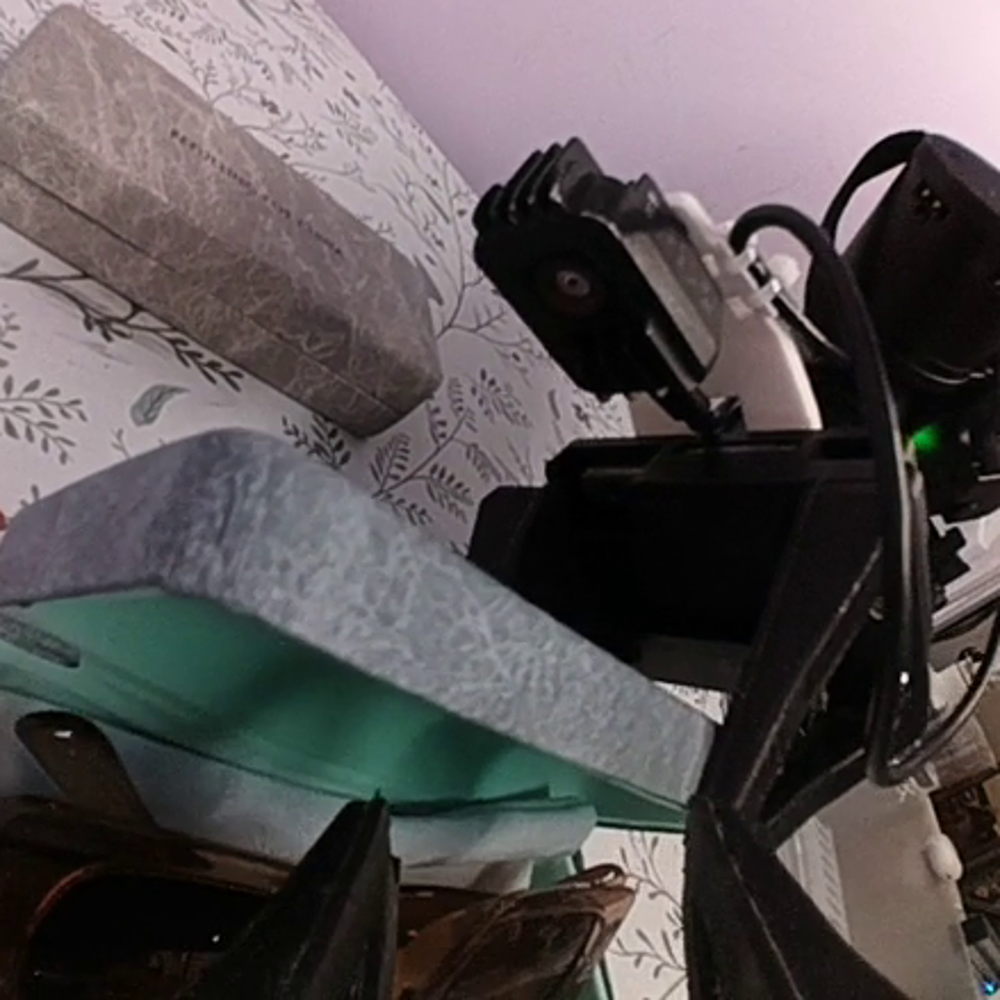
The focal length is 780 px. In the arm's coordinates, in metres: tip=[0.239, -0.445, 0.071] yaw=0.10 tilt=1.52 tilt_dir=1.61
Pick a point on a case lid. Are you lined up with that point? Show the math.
Case lid: at (242, 607)
Where the gripper would land if lowered straight down: (247, 932)
Error right in the picture: about -0.056 m
Error up in the picture: about -0.013 m, ignoring height (the point only appears above the landing spot because of the viewpoint)
Picture right, in the arm's axes = (cos(yaw), sin(yaw)) = (cos(0.10), sin(0.10)) = (0.995, 0.100)
Picture up, in the arm's axes = (-sin(yaw), cos(yaw)) = (-0.100, 0.995)
Move = error right * picture right + error up * picture up = -0.056 * (0.995, 0.100) + (-0.013) * (-0.100, 0.995) = (-0.054, -0.019) m
Goal = tip + move = (0.239, -0.445) + (-0.054, -0.019) = (0.185, -0.464) m
Length of the move = sqrt((-0.054)^2 + (-0.019)^2) = 0.057 m
Lined up (within 0.02 m)? 0.057 >= 0.02, so no
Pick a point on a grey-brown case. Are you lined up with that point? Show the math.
Grey-brown case: at (85, 146)
Where the gripper would land if lowered straight down: (247, 932)
Error right in the picture: about -0.126 m
Error up in the picture: about 0.108 m
Picture right, in the arm's axes = (cos(yaw), sin(yaw)) = (cos(0.10), sin(0.10)) = (0.995, 0.100)
Picture up, in the arm's axes = (-sin(yaw), cos(yaw)) = (-0.100, 0.995)
Move = error right * picture right + error up * picture up = -0.126 * (0.995, 0.100) + 0.108 * (-0.100, 0.995) = (-0.136, 0.095) m
Goal = tip + move = (0.239, -0.445) + (-0.136, 0.095) = (0.103, -0.350) m
Length of the move = sqrt((-0.136)^2 + 0.095^2) = 0.166 m
Lined up (within 0.02 m)? 0.166 >= 0.02, so no
